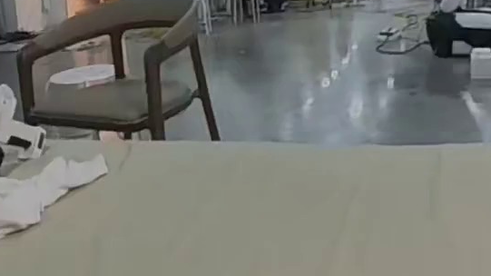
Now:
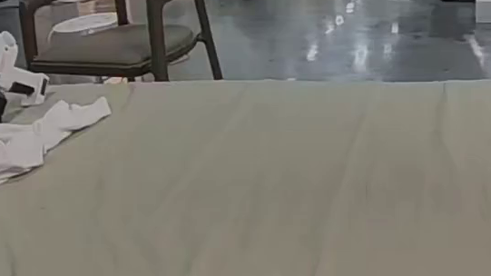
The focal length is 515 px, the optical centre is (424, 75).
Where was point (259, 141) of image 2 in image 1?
[256, 205]
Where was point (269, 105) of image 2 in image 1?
[265, 168]
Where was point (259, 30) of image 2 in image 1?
[255, 84]
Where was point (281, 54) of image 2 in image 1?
[277, 108]
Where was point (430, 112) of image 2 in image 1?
[426, 177]
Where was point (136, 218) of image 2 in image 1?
out of view
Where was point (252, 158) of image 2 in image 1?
[249, 223]
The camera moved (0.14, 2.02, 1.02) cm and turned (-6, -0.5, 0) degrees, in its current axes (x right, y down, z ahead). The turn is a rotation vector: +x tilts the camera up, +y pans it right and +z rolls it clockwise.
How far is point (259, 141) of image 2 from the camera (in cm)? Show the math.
Match in image 1: (256, 205)
Lens distortion: too large to triangulate
Depth ≈ 76.6 cm
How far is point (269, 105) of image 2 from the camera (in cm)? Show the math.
Match in image 1: (265, 168)
Lens distortion: too large to triangulate
Depth ≈ 90.5 cm
